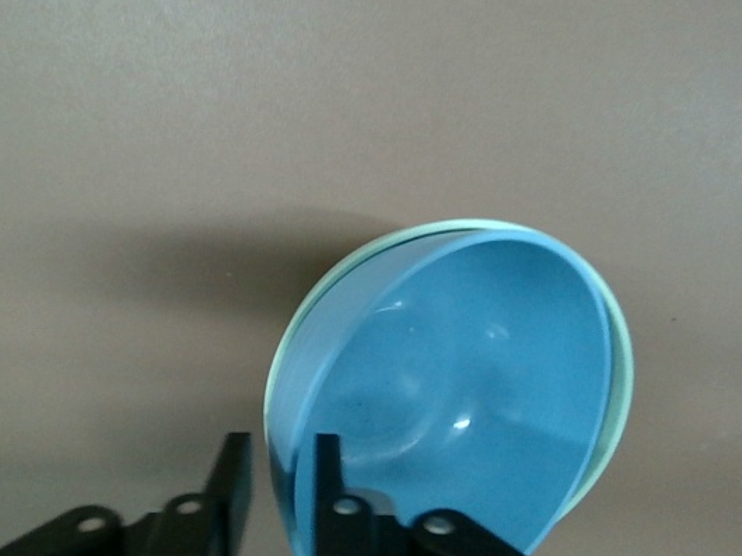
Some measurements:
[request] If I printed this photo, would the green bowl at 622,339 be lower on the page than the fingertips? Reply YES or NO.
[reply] NO
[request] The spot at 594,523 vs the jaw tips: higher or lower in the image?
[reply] lower
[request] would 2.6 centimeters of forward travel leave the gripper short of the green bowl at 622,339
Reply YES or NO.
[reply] YES
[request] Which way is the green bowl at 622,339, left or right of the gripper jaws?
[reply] right
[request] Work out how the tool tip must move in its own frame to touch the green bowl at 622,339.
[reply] right 13.8 centimeters, up 2.5 centimeters, forward 6.3 centimeters
